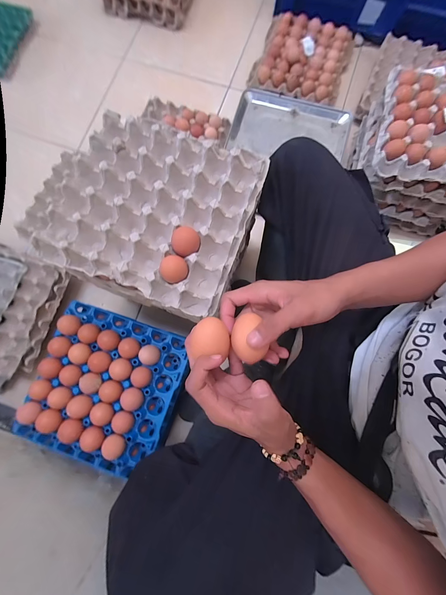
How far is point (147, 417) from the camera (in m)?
0.491
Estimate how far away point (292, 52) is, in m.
0.819
